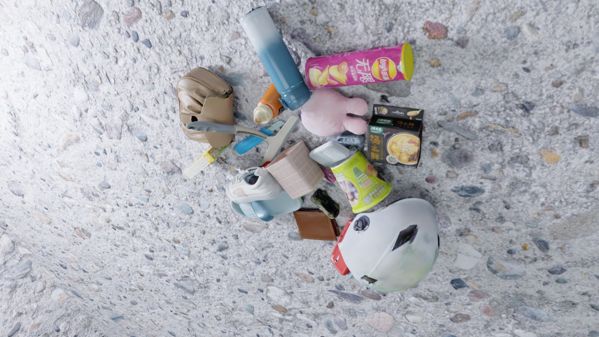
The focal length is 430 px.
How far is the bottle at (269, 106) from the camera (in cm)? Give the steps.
Opposite edges: (277, 90), (255, 123)
Actual span ≈ 8.6 cm
Apparent span = √((277 − 255)² + (123 − 90)²) = 40 px
Distance from the camera = focal length × actual span ÷ apparent span = 430 × 8.6 ÷ 40 = 92.5 cm
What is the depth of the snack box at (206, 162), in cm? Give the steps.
Opposite edges: (187, 178), (226, 145)
Actual span ≈ 14.1 cm
Apparent span = √((226 − 187)² + (178 − 145)²) = 51 px
Distance from the camera = focal length × actual span ÷ apparent span = 430 × 14.1 ÷ 51 = 118.9 cm
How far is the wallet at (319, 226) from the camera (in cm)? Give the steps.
Opposite edges: (296, 224), (337, 226)
Actual span ≈ 11.8 cm
Apparent span = √((337 − 296)² + (226 − 224)²) = 41 px
Distance from the camera = focal length × actual span ÷ apparent span = 430 × 11.8 ÷ 41 = 123.8 cm
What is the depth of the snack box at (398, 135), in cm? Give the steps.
Opposite edges: (398, 106), (391, 164)
Actual span ≈ 12.9 cm
Apparent span = √((398 − 391)² + (164 − 106)²) = 58 px
Distance from the camera = focal length × actual span ÷ apparent span = 430 × 12.9 ÷ 58 = 95.6 cm
